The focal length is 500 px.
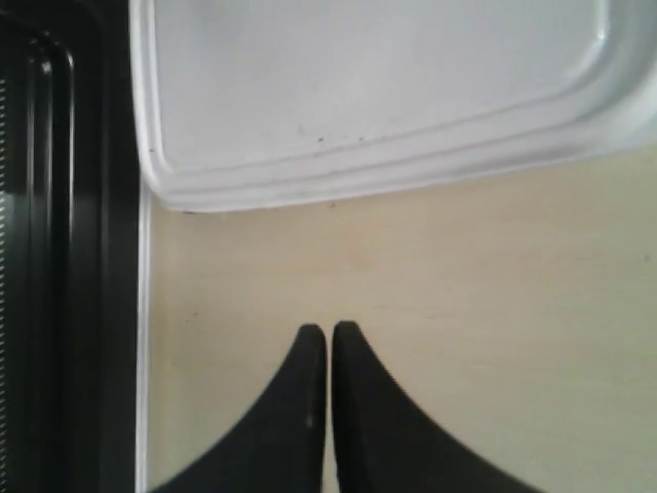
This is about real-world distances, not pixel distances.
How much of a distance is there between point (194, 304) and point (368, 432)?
0.751ft

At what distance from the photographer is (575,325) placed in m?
0.17

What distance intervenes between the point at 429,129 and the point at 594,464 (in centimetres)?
11.9

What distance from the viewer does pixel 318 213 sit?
0.763ft

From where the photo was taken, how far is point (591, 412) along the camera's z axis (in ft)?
0.53

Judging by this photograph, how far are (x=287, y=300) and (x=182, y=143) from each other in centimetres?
9.1

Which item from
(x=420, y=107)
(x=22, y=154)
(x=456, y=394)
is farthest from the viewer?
(x=22, y=154)

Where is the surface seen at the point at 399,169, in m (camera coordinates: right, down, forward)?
(0.020, -0.015, 0.138)

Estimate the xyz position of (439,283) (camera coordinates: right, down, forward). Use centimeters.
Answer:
(4.4, 2.3, 19.5)

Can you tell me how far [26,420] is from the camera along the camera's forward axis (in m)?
0.27

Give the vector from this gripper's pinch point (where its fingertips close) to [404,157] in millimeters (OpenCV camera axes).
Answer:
(20, -52, 17)

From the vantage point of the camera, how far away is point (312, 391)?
8.5 cm

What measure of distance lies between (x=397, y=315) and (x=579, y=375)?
6.8 cm

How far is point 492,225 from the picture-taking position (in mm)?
183

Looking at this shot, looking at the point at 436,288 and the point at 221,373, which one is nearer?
the point at 436,288

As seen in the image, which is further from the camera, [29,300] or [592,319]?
[29,300]

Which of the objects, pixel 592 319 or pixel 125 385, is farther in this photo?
pixel 125 385

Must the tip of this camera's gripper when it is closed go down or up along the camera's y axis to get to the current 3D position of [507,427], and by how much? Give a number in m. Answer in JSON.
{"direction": "down", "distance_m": 0.037}

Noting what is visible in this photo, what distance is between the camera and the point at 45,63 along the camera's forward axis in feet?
0.86

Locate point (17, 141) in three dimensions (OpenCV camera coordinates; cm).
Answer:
(-15.6, -4.2, 25.8)

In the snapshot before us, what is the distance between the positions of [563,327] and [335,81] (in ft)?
0.36

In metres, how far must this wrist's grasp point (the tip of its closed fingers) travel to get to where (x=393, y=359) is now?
0.09

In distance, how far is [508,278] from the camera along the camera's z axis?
7.05 inches

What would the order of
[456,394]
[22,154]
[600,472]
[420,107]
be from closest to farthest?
[420,107] < [600,472] < [456,394] < [22,154]

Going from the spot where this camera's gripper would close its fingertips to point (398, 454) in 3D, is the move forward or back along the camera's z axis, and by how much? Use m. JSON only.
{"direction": "back", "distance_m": 0.053}

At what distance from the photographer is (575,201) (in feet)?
0.55

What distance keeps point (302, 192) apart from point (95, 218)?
164 millimetres
